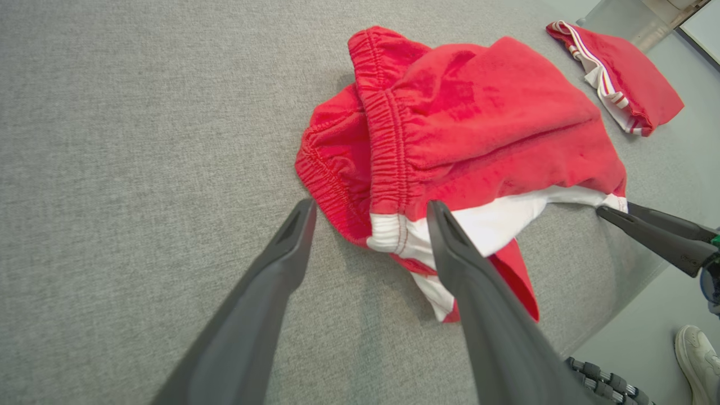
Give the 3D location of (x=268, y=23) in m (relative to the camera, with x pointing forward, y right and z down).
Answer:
(0.215, -0.073, -0.135)

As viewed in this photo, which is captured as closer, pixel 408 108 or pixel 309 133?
pixel 408 108

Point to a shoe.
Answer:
[694,349]

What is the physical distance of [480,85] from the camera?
0.476 feet

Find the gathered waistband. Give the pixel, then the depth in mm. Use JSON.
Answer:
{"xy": [388, 152], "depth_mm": 121}

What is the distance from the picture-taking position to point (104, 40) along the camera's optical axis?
0.544 ft

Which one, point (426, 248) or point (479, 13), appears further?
point (479, 13)

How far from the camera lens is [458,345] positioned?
16.1 cm

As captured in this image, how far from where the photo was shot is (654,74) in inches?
15.67

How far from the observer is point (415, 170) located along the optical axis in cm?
11.6

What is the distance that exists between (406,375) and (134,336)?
0.132 metres

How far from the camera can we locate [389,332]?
15.0 cm

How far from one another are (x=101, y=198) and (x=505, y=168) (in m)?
0.209

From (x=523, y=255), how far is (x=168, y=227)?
0.226m

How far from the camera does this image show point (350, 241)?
0.471 ft

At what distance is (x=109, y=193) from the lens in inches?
5.14

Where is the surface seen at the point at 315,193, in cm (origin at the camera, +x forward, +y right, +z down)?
(15.8, -2.6, 0.0)

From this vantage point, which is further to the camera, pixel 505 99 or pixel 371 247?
pixel 505 99

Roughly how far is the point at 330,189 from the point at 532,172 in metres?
0.120
